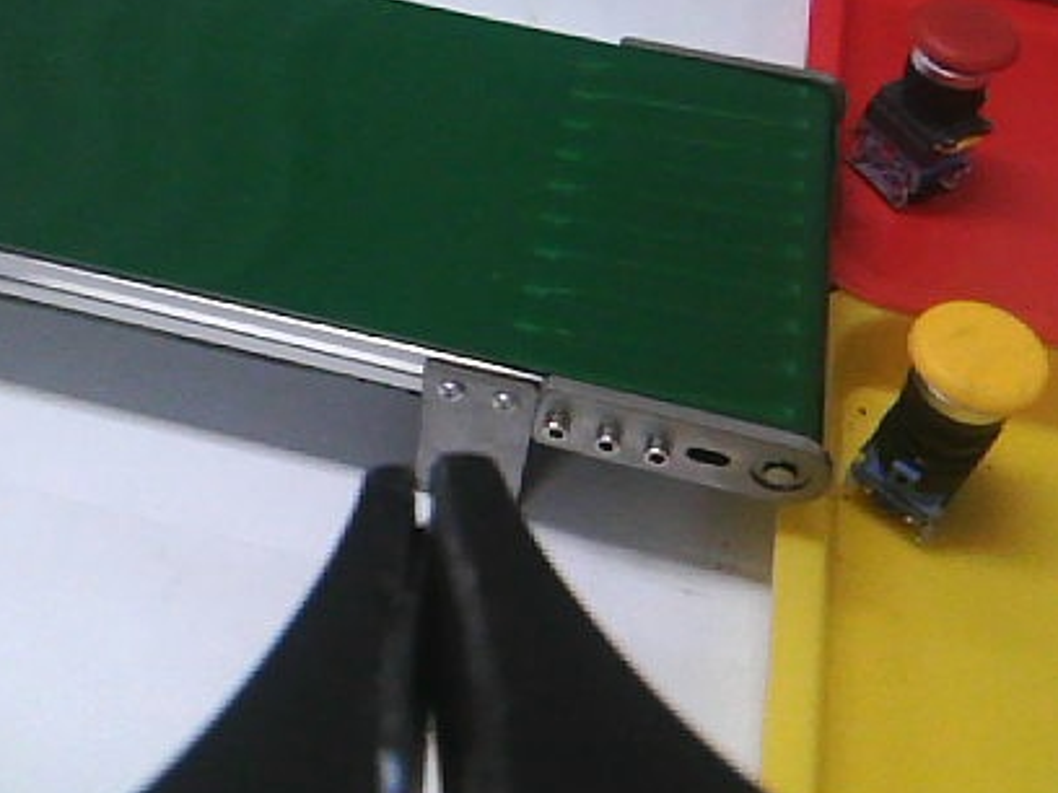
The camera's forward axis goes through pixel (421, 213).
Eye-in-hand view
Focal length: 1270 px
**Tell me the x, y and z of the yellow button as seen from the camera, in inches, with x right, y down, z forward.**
6.1, 1.6, 14.0

